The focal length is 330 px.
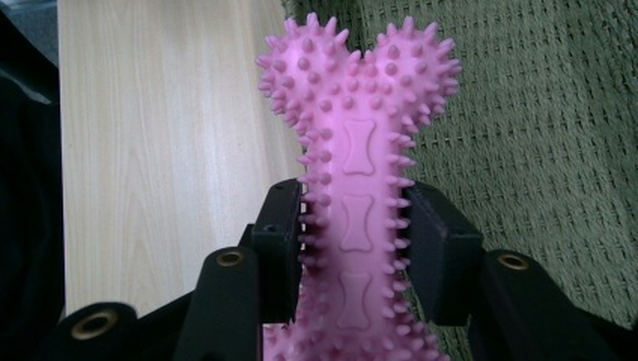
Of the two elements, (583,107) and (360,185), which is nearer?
(360,185)

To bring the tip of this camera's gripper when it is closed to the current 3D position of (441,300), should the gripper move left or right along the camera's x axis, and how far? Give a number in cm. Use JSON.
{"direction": "right", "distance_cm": 1.8}

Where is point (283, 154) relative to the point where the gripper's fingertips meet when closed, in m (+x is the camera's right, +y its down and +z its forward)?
(-0.039, -0.029, 0.173)

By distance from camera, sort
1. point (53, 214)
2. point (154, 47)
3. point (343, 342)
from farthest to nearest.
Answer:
point (53, 214) → point (154, 47) → point (343, 342)

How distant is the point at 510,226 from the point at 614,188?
0.277 ft

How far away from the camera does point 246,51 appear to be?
0.309m

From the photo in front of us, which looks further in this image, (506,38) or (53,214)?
(53,214)

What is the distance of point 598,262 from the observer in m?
0.242

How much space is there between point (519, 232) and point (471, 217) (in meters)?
0.037

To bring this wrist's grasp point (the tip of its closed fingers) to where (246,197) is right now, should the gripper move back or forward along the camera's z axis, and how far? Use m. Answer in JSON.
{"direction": "forward", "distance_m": 0.169}

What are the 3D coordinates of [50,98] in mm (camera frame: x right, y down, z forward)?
(-464, -142, 562)

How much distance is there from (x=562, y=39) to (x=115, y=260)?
429 millimetres

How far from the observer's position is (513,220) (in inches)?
9.99

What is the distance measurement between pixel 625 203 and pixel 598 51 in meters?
0.128

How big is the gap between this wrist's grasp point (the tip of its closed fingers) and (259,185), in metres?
0.180

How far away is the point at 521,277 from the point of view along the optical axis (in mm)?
58

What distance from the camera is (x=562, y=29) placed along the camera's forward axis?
279 millimetres

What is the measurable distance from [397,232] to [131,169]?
0.290 meters

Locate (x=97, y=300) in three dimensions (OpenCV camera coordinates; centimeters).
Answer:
(-19.0, 10.3, 27.8)

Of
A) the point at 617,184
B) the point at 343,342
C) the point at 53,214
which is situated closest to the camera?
the point at 343,342

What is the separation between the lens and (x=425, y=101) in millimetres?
80

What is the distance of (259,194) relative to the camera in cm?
28.1

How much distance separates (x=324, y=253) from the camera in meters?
0.077

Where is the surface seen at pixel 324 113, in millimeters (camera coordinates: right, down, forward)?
(1, -16, 80)

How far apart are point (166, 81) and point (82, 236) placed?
0.160 metres

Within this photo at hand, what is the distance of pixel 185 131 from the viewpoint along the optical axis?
0.982 ft

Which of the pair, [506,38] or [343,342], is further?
[506,38]
